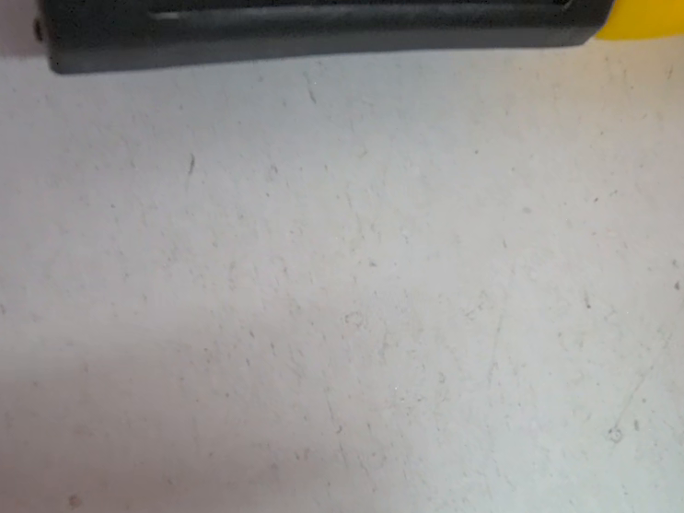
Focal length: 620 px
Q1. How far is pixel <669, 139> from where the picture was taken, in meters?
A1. 0.198 m

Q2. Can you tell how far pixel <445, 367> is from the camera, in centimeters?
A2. 14.8 cm

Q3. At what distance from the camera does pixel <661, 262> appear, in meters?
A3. 0.185 m

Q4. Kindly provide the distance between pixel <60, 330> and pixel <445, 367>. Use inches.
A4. 3.3 in

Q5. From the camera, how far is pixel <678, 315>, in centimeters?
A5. 18.3 cm

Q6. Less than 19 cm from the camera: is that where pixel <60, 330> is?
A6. yep

